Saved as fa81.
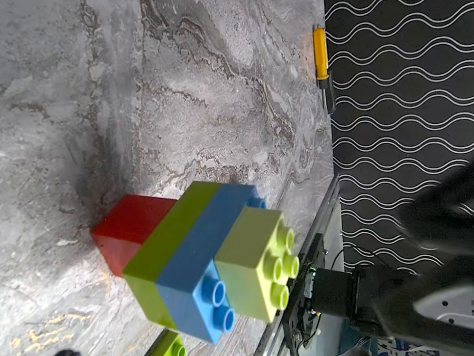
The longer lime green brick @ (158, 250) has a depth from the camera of 143 mm.
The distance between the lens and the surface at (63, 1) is 151 mm.
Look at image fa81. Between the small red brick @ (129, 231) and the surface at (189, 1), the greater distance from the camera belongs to the surface at (189, 1).
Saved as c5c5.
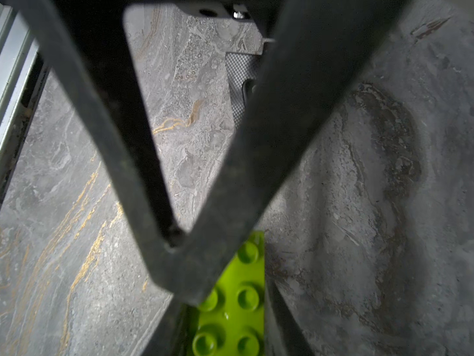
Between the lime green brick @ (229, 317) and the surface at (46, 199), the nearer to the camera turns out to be the lime green brick @ (229, 317).
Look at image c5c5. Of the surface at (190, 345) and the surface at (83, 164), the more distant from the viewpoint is the surface at (83, 164).
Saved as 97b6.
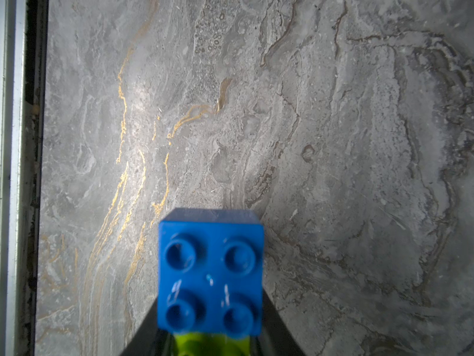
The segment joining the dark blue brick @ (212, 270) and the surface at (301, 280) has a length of 164 mm.
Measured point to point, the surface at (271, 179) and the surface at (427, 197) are 140 mm apart.
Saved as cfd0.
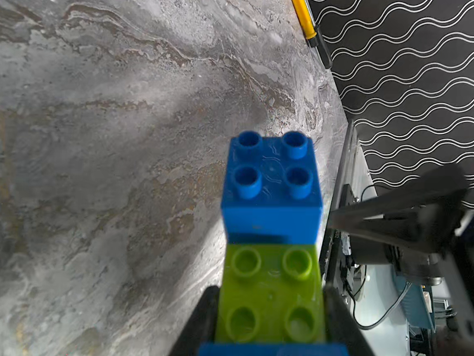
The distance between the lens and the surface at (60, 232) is 140 mm.
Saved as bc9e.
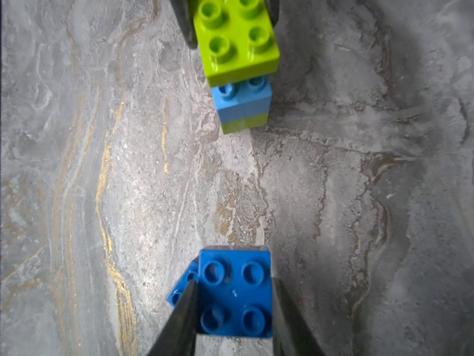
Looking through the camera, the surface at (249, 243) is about 179 mm away.
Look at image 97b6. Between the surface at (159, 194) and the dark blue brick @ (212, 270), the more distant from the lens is the surface at (159, 194).
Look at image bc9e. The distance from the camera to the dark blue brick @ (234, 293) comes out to 92 mm.
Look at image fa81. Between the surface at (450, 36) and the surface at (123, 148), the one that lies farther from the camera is the surface at (450, 36).
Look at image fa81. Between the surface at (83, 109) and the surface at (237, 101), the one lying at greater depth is the surface at (237, 101).
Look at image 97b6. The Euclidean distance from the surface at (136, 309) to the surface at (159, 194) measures 107 mm.
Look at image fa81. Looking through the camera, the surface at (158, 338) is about 221 mm away.
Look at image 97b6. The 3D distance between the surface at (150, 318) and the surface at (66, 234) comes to 170 mm.
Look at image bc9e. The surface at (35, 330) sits 175 mm from the camera.
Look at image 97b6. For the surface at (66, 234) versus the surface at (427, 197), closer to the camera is the surface at (66, 234).
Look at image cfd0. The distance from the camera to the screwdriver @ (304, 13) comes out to 417 mm.
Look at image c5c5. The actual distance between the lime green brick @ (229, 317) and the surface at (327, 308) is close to 152 mm.
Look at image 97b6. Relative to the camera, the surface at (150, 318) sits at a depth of 66 mm.
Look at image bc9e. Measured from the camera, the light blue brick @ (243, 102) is 116 mm away.
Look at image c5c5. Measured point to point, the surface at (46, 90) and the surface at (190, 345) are 275 mm apart.
